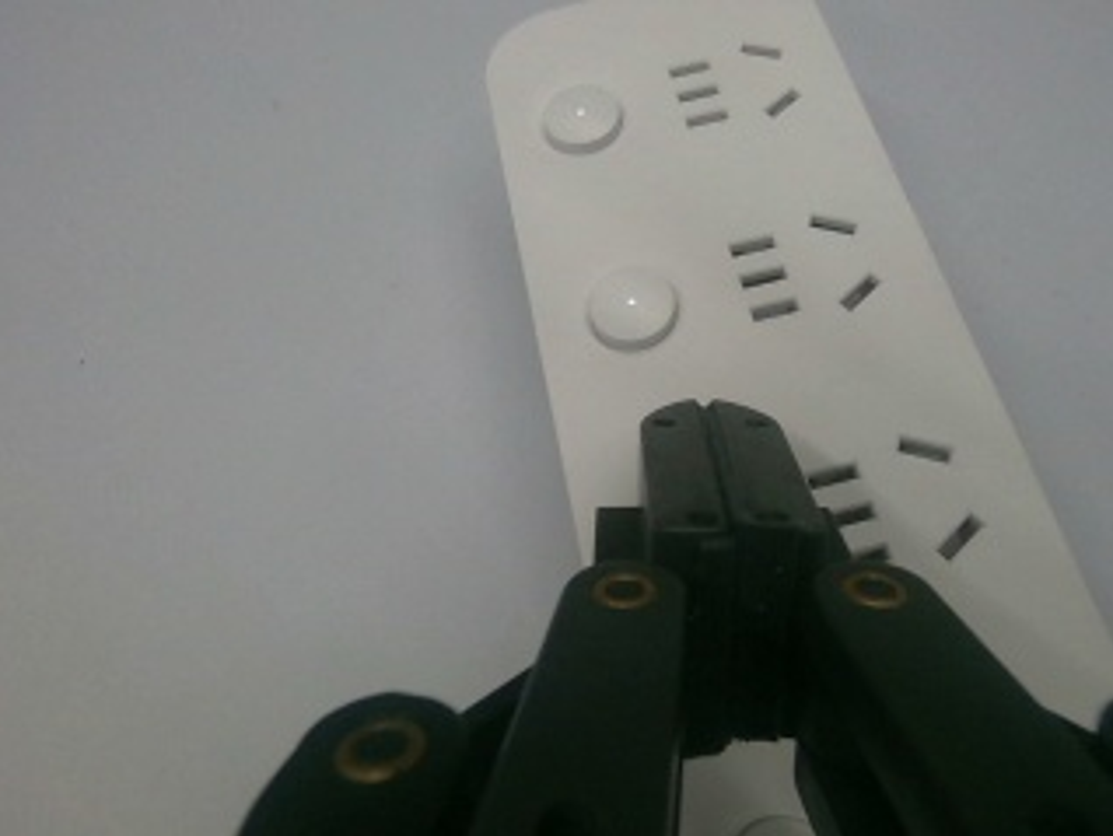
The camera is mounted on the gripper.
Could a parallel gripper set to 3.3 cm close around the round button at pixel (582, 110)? yes
